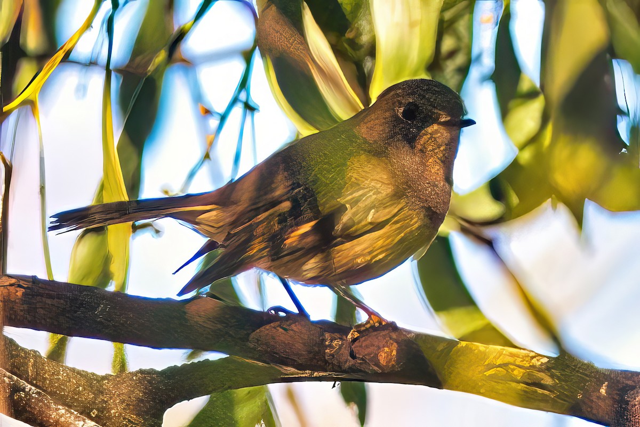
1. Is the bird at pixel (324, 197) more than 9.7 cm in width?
No
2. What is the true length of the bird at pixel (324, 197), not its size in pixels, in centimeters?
12.7 cm
